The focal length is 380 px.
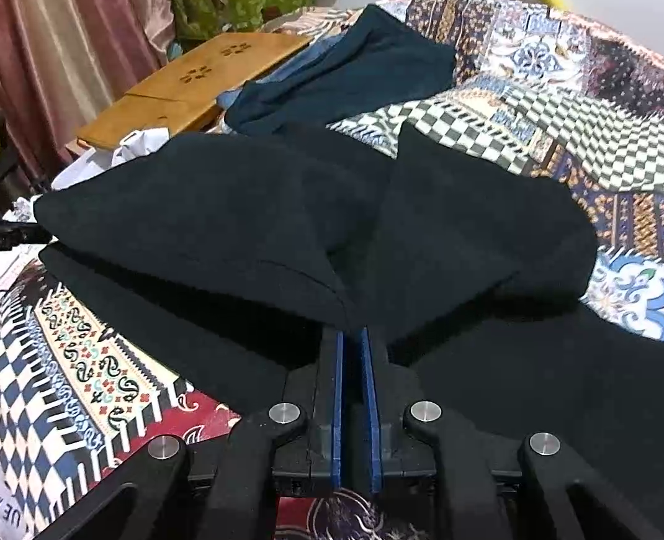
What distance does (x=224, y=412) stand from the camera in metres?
0.14

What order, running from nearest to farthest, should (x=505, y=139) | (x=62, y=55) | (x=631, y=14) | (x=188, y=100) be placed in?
(x=505, y=139) < (x=188, y=100) < (x=631, y=14) < (x=62, y=55)

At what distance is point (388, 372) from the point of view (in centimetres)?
9.3

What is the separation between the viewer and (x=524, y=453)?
0.06 m

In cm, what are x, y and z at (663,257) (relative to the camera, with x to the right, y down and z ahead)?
(30.6, -0.5, 25.9)

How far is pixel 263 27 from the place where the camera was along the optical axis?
1.02 meters

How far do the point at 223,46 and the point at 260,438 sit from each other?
39.54 inches

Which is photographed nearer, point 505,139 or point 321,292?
point 321,292

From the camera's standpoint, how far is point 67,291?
211 mm

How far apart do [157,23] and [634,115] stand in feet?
6.24

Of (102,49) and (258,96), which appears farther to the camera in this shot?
(102,49)

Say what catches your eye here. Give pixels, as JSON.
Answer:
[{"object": "black fabric pants", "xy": [294, 218]}]

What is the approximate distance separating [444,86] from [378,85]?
107 millimetres

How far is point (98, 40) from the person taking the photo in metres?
1.21

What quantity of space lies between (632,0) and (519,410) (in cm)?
155.3

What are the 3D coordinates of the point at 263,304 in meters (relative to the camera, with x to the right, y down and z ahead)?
(-0.026, 0.013, 0.146)

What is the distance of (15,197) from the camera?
1277 millimetres

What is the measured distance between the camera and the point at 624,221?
316 mm
